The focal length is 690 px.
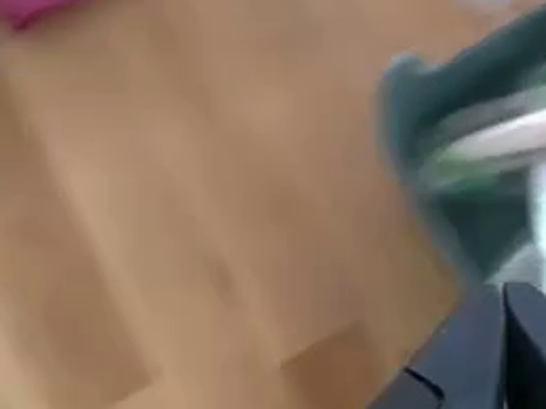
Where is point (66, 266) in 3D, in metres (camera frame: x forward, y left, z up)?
(0.315, 0.083, -0.026)

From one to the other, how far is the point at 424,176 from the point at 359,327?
71 millimetres

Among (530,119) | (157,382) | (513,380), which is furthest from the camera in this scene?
(157,382)

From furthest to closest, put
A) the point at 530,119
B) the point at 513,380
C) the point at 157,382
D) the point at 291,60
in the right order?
the point at 291,60, the point at 157,382, the point at 530,119, the point at 513,380

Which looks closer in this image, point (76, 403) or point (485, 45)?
point (485, 45)

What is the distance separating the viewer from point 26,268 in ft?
1.038

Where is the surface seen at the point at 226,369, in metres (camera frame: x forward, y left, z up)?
(0.298, 0.017, -0.069)

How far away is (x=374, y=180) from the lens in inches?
12.11

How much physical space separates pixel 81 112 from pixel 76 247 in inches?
2.36

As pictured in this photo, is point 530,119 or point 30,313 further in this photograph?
point 30,313

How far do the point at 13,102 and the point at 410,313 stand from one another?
0.643ft

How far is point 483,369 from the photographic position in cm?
7.1

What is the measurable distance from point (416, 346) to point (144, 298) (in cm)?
11.6

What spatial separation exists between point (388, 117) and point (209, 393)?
5.50 inches

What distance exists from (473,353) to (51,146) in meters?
0.279

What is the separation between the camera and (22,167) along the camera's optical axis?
326 mm

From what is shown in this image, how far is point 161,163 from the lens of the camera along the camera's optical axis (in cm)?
32.0

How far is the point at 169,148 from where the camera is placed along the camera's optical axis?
12.63 inches

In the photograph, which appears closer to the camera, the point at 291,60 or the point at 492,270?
the point at 492,270

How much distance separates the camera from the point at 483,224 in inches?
10.93

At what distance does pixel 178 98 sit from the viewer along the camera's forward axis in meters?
0.325

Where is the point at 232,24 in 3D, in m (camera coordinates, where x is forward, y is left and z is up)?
(0.330, 0.017, 0.084)

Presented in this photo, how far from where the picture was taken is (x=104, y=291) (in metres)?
0.311
